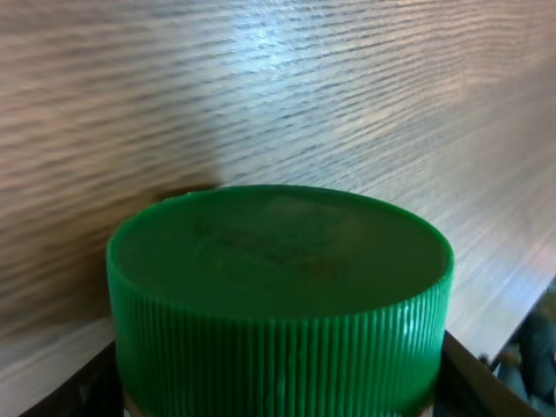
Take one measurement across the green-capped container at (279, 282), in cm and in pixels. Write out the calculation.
True span ≈ 5.5 cm
Edge pixels: (112, 301), (447, 299)
Apparent span = √((447 − 112)² + (301 − 299)²) = 335 px
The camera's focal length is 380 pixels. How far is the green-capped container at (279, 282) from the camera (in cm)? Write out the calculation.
Depth = focal length × true span ÷ apparent span = 380 × 5.5 ÷ 335 = 6.2 cm
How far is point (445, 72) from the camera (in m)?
0.17
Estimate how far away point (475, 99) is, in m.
0.21
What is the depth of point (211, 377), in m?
0.05
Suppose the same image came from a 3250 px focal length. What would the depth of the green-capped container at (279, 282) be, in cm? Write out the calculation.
Depth = focal length × true span ÷ apparent span = 3250 × 5.5 ÷ 335 = 53.4 cm
